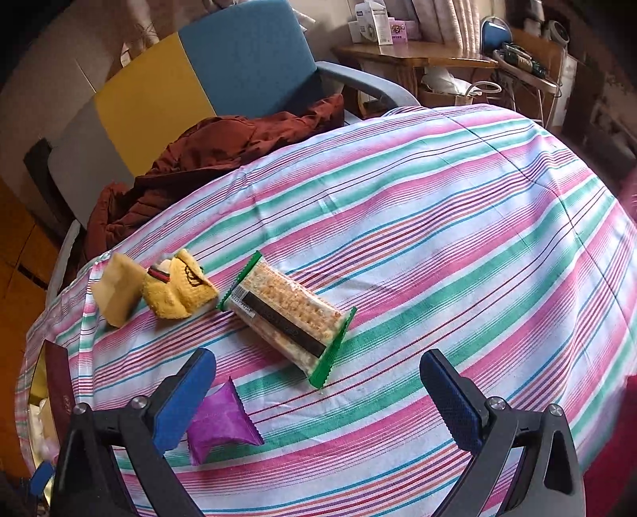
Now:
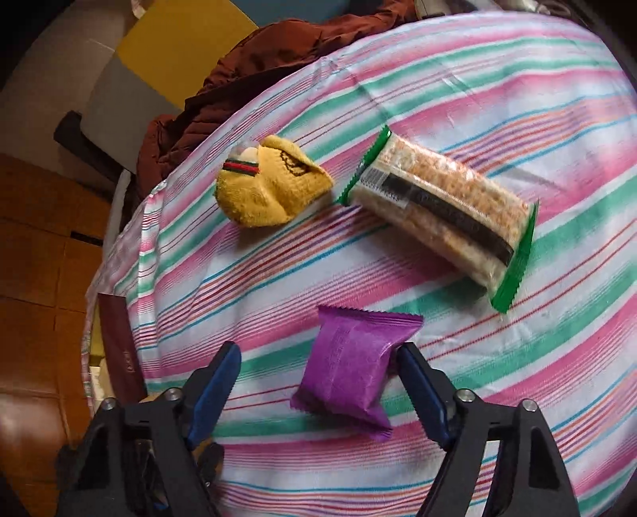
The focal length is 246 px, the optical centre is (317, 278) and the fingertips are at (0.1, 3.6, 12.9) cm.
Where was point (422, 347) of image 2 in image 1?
[265, 409]
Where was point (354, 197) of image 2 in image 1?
[227, 305]
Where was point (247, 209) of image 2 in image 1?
[160, 306]
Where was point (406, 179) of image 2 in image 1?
[257, 297]
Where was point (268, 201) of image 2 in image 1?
[174, 302]
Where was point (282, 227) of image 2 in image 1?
[184, 320]
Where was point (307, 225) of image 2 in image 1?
[200, 321]
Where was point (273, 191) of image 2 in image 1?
[177, 295]
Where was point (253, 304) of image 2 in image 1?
[164, 372]
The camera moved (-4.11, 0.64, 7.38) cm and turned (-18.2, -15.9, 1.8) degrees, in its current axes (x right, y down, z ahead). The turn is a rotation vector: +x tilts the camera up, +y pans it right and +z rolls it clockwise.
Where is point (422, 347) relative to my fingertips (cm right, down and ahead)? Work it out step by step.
In image 1: (265, 409)
Lens distortion: too large to triangulate
Estimated depth ≈ 11.5 cm
Right of the camera ≈ 5.4 cm
Down from the camera ≈ 3.6 cm
From the fingertips = (right, down, depth) − fingertips = (5.4, 3.6, 11.5) − (0.1, 3.6, 12.9) = (5.3, 0.0, -1.4) cm
Is that point where the fingertips would close? no
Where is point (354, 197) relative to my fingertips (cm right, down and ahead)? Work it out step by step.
In image 1: (227, 305)
Lens distortion: too large to triangulate
Estimated depth ≈ 13.6 cm
Right of the camera ≈ 2.1 cm
Down from the camera ≈ -4.7 cm
From the fingertips = (right, down, depth) − fingertips = (2.1, -4.7, 13.6) − (0.1, 3.6, 12.9) = (2.0, -8.3, 0.7) cm
Is that point where the fingertips would close? no
